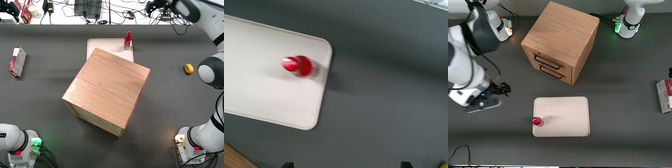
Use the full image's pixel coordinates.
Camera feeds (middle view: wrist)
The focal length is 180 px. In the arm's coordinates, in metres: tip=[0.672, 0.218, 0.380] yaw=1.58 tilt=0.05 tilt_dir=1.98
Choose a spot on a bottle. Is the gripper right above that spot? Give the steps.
Bottle: pixel (299, 66)
Where the gripper would land: (347, 107)
Offset right in the image ≈ -0.093 m
Offset up in the image ≈ 0.105 m
Image right, in the arm's axes = (cos(yaw), sin(yaw)) = (cos(1.58), sin(1.58)) = (-0.009, 1.000)
Image up, in the arm's axes = (-sin(yaw), cos(yaw)) = (-1.000, -0.009)
Move = offset right × image right + offset up × image up = -0.093 × (-0.009, 1.000) + 0.105 × (-1.000, -0.009) = (-0.104, -0.094) m
Goal = tip + move = (0.672, 0.218) + (-0.104, -0.094) = (0.568, 0.124) m
Distance to move = √((-0.104)² + (-0.094)²) = 0.140 m
Lined up (within 0.02 m)? 0.140 ≥ 0.02, so no
